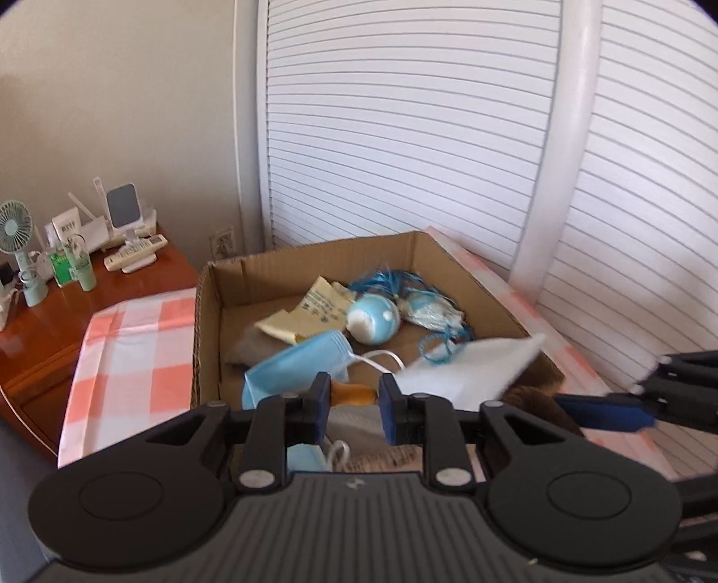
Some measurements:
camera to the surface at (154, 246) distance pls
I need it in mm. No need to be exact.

555 mm

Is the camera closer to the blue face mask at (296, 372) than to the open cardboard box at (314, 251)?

Yes

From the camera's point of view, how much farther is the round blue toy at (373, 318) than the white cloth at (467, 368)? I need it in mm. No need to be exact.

71 mm

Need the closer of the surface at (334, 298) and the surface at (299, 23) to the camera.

The surface at (334, 298)

